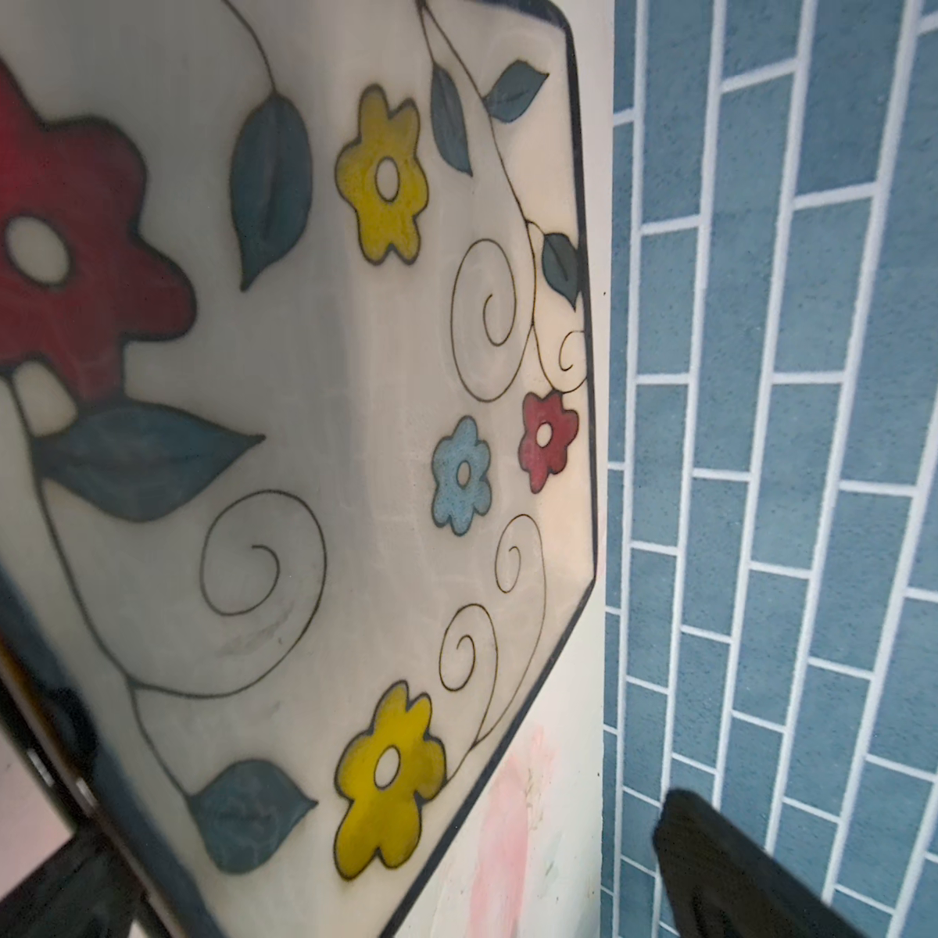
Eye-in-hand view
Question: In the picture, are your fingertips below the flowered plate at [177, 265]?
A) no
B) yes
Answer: B) yes

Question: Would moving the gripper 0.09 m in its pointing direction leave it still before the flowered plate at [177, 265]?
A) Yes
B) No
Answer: B) No

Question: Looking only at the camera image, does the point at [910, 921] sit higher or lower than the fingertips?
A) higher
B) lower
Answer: B) lower

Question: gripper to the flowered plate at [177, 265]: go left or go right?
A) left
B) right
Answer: A) left

